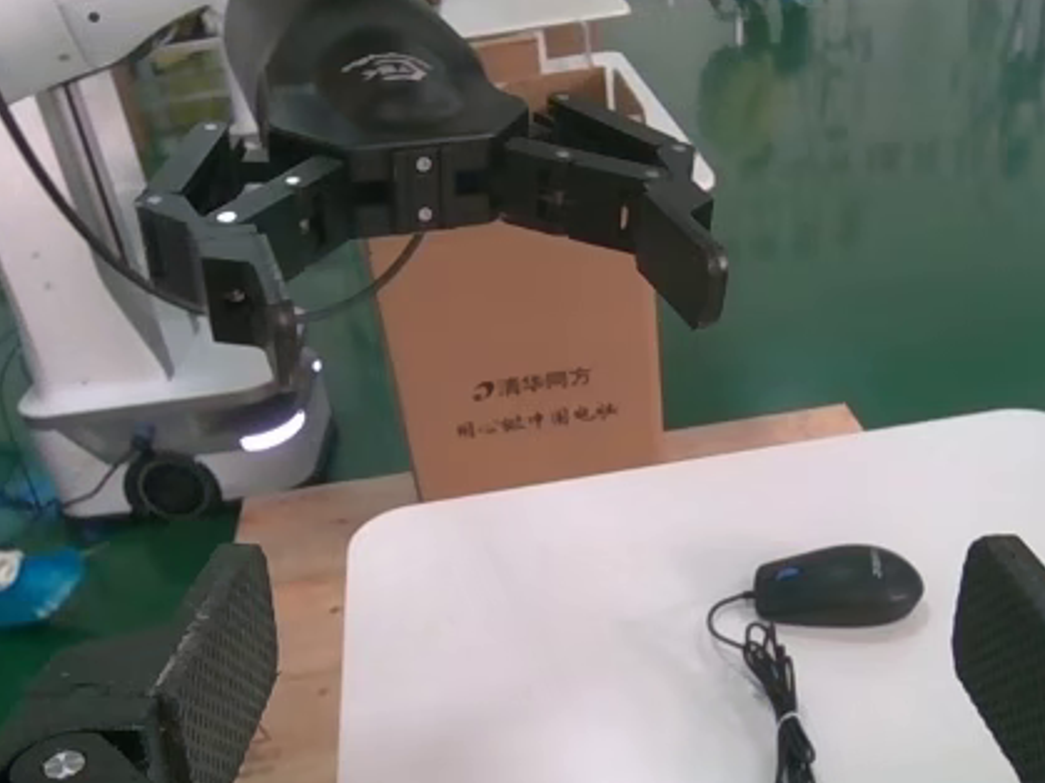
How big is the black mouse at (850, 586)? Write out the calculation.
Physical size ≈ 10.3 cm
Opposite edges: (754, 586), (924, 586)
Apparent size = 924 - 754 = 170 px
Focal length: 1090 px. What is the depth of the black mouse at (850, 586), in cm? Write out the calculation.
Distance = focal length * physical size / apparent size = 1090 * 10.3 / 170 = 66.0 cm
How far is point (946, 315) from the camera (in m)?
2.338
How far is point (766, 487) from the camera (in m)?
0.805
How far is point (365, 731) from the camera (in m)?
0.610
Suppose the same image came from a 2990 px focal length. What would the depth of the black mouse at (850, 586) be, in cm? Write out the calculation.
Distance = focal length * physical size / apparent size = 2990 * 10.3 / 170 = 181.2 cm
